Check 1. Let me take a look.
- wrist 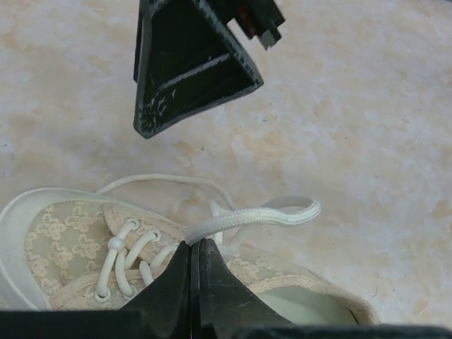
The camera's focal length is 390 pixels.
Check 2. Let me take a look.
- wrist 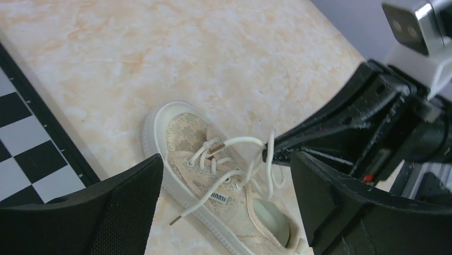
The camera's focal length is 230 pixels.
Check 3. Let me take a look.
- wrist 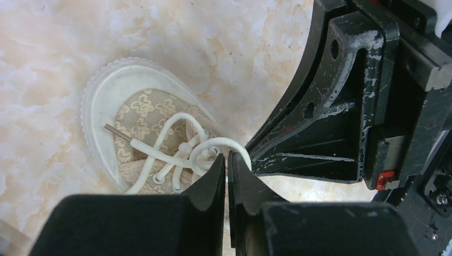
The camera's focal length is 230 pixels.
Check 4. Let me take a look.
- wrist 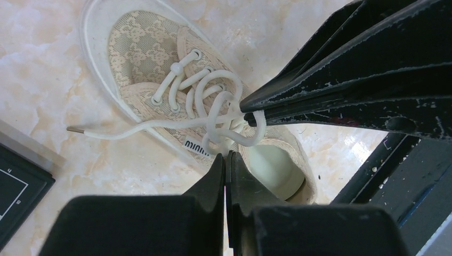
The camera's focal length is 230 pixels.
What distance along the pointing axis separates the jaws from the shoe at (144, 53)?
~0.082 m
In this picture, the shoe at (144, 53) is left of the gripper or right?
left
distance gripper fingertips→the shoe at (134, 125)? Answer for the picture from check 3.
~0.075 m
